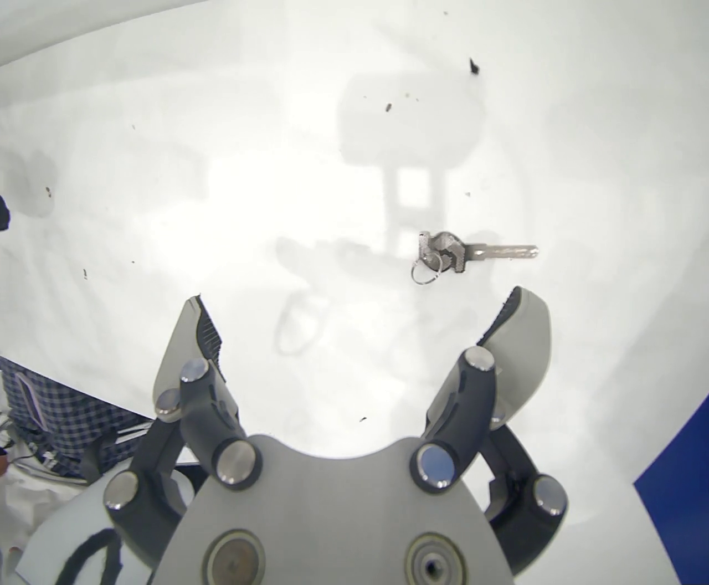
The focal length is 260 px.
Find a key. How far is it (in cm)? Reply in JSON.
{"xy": [441, 250], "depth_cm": 16.3}
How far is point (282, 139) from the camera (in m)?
0.16
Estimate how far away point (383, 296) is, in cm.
19.1
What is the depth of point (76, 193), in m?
0.21
